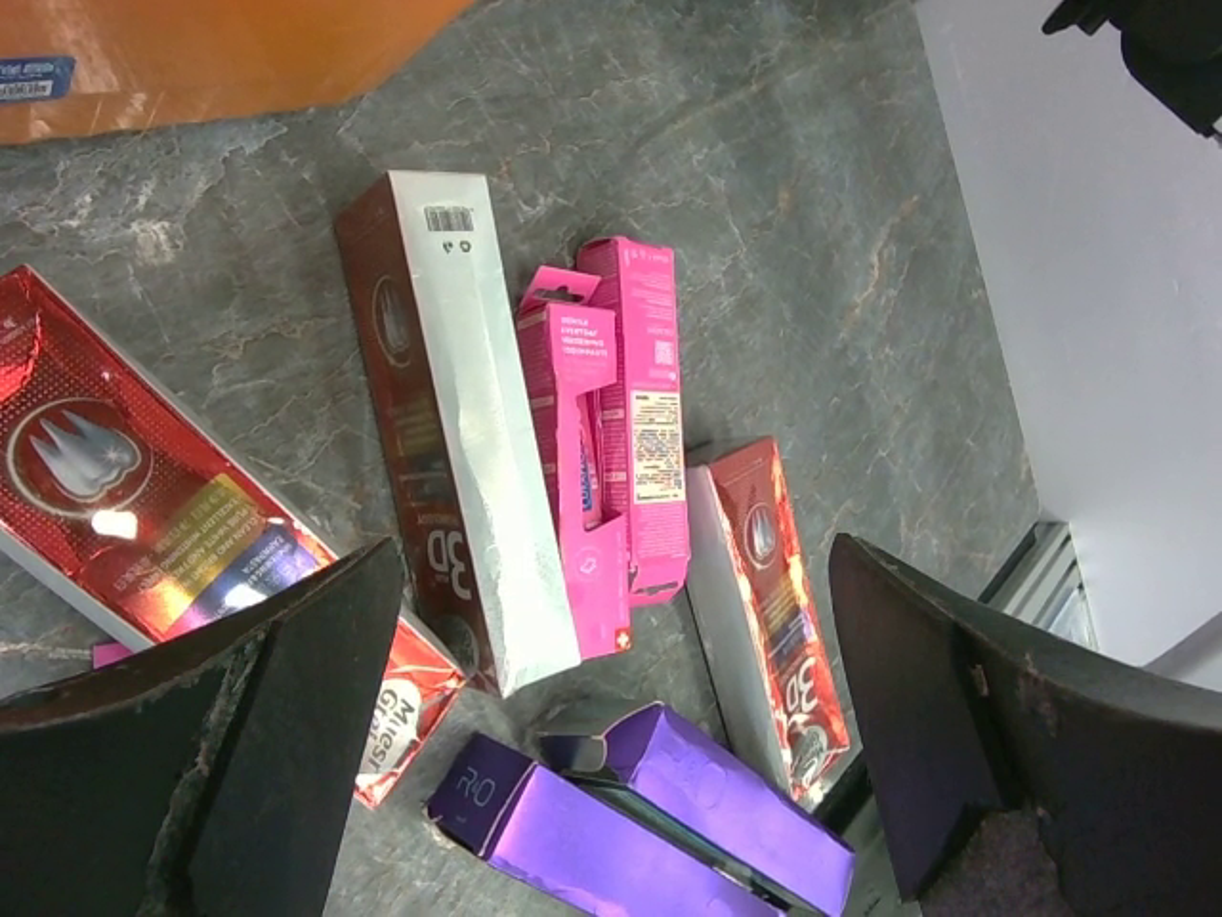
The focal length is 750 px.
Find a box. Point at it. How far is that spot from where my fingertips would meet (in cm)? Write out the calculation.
Where the fingertips would meet: pixel (613, 555), depth ≈ 14.9 cm
Box: pixel (417, 239), depth ≈ 26.3 cm
Ahead = object depth − fingertip depth = 26.3 − 14.9 = 11.4 cm
Right of the fingertips ≈ -7.0 cm
Down from the fingertips ≈ -9.7 cm
Straight-line distance = √(ahead² + right² + down²) = √(11.4² + (-7.0)² + (-9.7)²) = 16.5 cm
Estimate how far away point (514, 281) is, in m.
0.357
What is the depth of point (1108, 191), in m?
0.622
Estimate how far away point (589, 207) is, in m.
0.390
